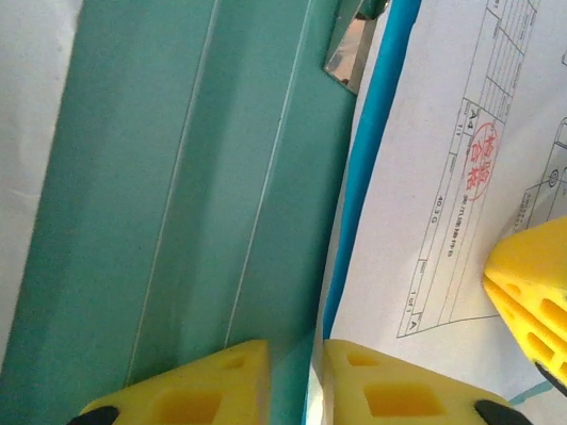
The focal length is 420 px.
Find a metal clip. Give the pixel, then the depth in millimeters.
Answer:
(354, 43), 88 millimeters

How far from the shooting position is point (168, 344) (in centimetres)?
8.1

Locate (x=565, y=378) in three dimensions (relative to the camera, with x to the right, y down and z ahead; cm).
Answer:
(8.7, 5.1, 12.8)

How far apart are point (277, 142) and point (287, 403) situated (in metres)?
0.066

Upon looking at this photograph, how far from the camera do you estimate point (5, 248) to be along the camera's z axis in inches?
2.40

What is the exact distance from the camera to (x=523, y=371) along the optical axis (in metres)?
0.201

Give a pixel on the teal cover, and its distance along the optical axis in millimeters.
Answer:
[161,162], 72 millimeters

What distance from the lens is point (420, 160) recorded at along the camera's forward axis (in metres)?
0.111

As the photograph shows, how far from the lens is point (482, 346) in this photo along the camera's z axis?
16.0 cm

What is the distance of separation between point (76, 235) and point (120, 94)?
2.3 cm

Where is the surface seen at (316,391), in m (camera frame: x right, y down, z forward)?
(0.008, 0.046, 0.107)

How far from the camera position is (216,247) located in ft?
0.272

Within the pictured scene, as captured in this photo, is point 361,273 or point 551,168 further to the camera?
point 551,168

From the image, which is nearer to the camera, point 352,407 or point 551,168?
point 352,407

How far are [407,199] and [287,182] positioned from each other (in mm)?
39

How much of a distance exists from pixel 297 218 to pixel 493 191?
8.2cm

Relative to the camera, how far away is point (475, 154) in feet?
0.417

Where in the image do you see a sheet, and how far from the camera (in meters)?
(416, 162), 0.110 meters

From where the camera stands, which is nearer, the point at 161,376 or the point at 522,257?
the point at 161,376

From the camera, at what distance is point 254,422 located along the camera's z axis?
0.220ft
